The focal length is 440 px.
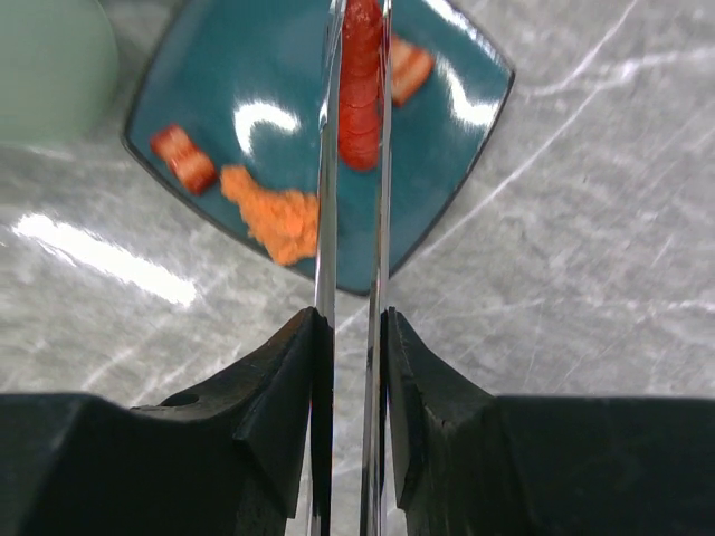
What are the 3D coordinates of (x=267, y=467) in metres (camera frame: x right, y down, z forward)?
(-0.017, 0.035, 0.076)

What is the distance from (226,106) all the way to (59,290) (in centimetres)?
15.0

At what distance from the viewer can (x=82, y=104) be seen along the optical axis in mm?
232

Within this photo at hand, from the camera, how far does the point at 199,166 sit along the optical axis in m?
0.233

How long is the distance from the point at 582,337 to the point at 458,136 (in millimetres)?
176

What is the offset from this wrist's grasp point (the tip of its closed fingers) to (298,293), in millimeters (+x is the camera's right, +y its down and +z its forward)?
(-38, -1, 136)

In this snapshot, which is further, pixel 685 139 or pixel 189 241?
pixel 685 139

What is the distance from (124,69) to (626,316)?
0.375 m

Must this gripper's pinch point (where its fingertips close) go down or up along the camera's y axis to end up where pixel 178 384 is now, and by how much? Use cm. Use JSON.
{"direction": "down", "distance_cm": 5.8}

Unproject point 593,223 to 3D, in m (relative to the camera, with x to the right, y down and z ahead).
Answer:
(0.163, -0.030, 0.313)

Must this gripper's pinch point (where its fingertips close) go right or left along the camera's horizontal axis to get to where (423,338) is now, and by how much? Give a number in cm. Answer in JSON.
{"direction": "right", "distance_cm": 4.5}

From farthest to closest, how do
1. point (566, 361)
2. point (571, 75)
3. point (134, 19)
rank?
1. point (566, 361)
2. point (571, 75)
3. point (134, 19)

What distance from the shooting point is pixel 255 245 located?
0.259 m

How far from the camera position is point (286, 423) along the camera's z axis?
93 mm

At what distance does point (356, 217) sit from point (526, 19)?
0.570 feet

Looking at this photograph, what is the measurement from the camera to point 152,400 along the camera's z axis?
0.280 metres

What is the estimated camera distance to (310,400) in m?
0.125

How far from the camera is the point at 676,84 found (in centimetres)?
30.9

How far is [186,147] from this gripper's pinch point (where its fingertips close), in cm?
14.5

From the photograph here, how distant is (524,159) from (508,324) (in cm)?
11.5

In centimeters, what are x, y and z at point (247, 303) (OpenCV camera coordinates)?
(-7.6, 2.4, 28.1)

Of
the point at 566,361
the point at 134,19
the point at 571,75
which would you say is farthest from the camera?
the point at 566,361

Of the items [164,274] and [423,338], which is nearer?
[164,274]

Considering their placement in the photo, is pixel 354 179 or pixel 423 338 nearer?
pixel 354 179

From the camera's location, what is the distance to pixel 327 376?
0.138 m

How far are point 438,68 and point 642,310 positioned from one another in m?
0.234

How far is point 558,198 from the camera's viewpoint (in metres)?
0.306
